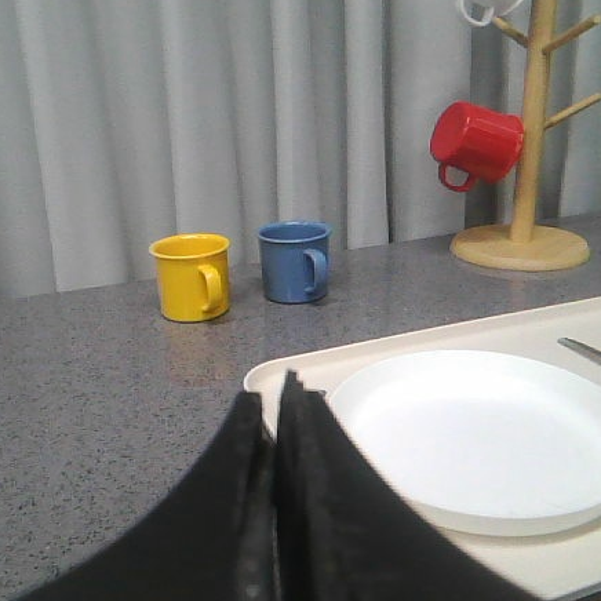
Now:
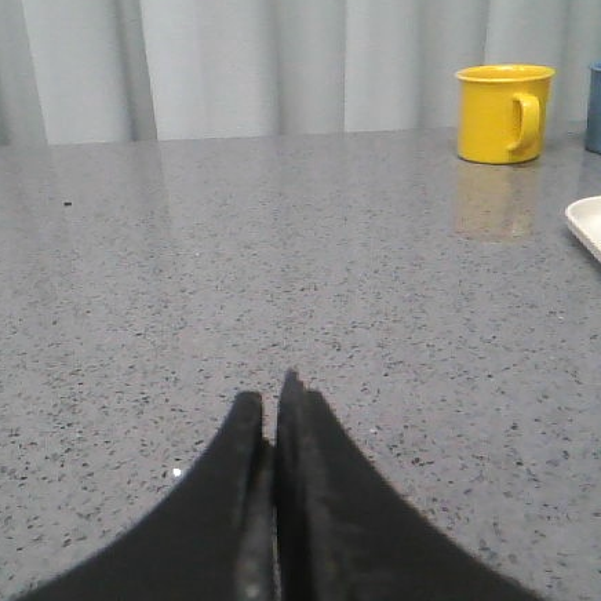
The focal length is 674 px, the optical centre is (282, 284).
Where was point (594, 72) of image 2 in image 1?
[260, 240]
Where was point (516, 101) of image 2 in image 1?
[201, 273]
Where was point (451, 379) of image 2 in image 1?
hidden
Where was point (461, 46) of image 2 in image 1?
[154, 209]
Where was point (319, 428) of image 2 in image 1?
on the gripper
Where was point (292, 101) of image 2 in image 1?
[1, 269]
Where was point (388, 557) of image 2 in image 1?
on the gripper
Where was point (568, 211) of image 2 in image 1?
[247, 378]
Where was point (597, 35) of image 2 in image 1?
[263, 193]
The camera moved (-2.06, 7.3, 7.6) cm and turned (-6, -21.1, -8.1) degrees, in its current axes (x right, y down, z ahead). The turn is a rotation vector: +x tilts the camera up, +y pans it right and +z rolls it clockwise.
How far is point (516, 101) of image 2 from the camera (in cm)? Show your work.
Match in image 1: (201, 273)
Lens distortion: small
Corrected for the turn = (201, 273) rotated by (6, 21.1, 8.1) degrees = (461, 207)
Parallax in y = 207 - 101 = 106 px
Pixels from centre = 207 - 284 = -77 px
Depth = (focal length * move down - pixels from centre * move ahead) / parallax = (674 * 7.3 - (-77) * 7.6) / 106 = (4920.2 - (-585.2)) / 106 = 5505.4 / 106 = 51.9 cm
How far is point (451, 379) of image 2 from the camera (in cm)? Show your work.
Match in image 1: hidden, so can't triangulate
Estimated depth ≈ 27.2 cm
